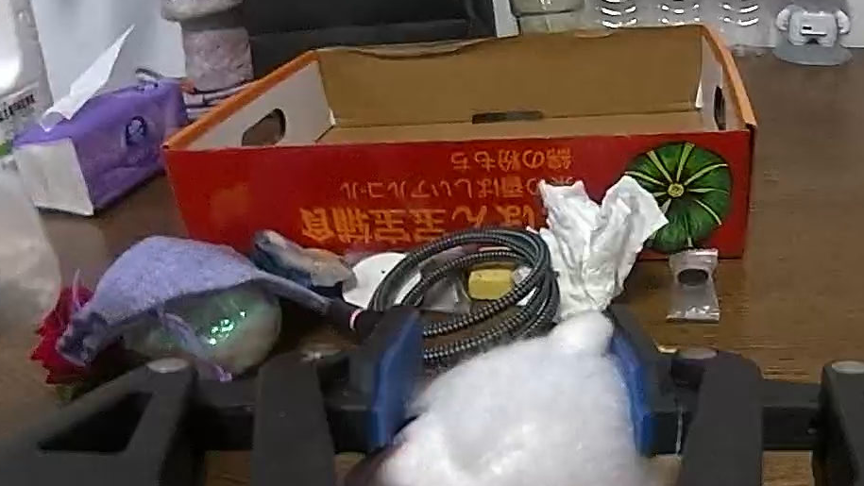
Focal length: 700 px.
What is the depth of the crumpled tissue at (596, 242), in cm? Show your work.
Real span: about 4.9 cm
Edge pixels: (548, 252), (656, 231)
Span in the image = sqrt((656 - 548)^2 + (252 - 231)^2) = 110 px
Depth = focal length * real span / span in the image = 700 * 4.9 / 110 = 31.2 cm
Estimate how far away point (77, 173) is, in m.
0.46
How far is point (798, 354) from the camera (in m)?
0.27
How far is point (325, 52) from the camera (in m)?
0.58
